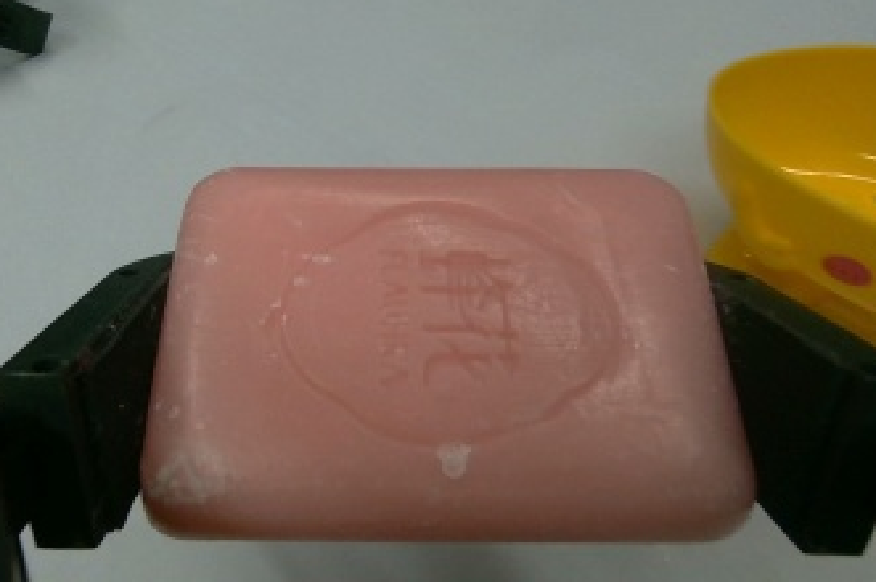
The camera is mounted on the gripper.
Along its longest axis, the soap located at 443,376 measures 74 millimetres.
Measured across, the soap located at 443,376 comes to 49 millimetres.
